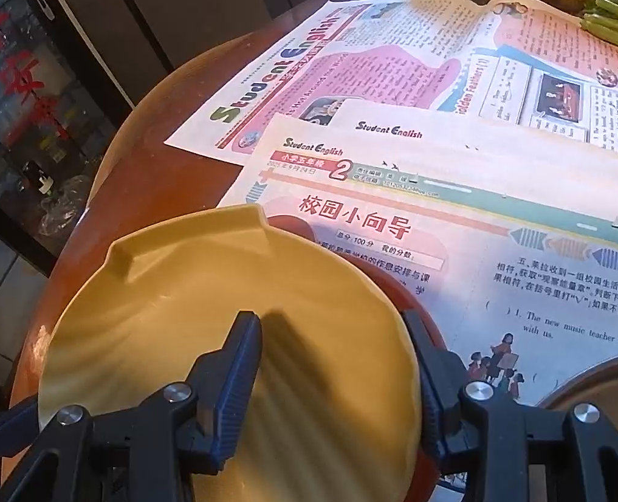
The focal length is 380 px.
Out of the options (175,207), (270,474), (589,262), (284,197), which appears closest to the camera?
(270,474)

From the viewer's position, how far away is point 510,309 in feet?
0.44

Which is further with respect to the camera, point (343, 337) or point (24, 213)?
point (24, 213)

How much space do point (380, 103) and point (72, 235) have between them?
0.27 meters

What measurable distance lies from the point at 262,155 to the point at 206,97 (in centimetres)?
14.3

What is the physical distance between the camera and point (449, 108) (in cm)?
20.2

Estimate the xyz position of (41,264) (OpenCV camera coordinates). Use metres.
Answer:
(-1.132, 0.077, 1.279)

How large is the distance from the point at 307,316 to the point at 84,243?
23.2 centimetres

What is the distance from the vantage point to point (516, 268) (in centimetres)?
14.1

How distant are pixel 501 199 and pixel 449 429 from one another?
126 mm

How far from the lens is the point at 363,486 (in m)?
0.09

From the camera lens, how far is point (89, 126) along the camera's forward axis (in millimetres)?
1378

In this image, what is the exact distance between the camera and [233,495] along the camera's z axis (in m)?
0.11

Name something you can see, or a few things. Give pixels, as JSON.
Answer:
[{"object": "shell-shaped plate", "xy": [211, 346]}]

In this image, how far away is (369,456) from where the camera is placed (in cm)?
9.4

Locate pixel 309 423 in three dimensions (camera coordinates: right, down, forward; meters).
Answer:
(0.000, 0.055, 0.110)

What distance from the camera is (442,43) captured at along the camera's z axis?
0.803ft
